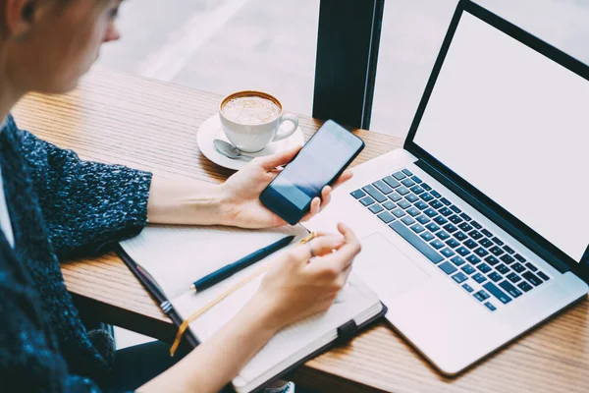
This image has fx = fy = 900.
Depth estimate for the cup of cappuccino located at <254, 120>, please.
=> Relative to the camera, the cup of cappuccino located at <254, 120> sits at a depth of 120.0 centimetres.
is the white saucer closer than 300 centimetres to the camera
Yes or no?
=> Yes
Find the distance between the smartphone and the camera.
=> The distance between the camera and the smartphone comes out to 112.3 centimetres.
Please report the distance between the lens and the laptop keyboard.
=> Relative to the camera, the laptop keyboard sits at a depth of 110.1 centimetres.
quick q: the point at <94, 7> farther from cam than the keyboard key located at <416, 242>? Yes or no?
=> No
I want to know how far the textured knit sleeve located at <84, 197> is from the camera.
=> The textured knit sleeve located at <84, 197> has a depth from the camera of 111.7 centimetres.
i need the depth for the point at <506, 191>
=> In camera coordinates, the point at <506, 191> has a depth of 111.4 centimetres.
the depth at the point at <17, 206>?
=> Along the camera's viewing axis, the point at <17, 206> is 99.9 centimetres out.
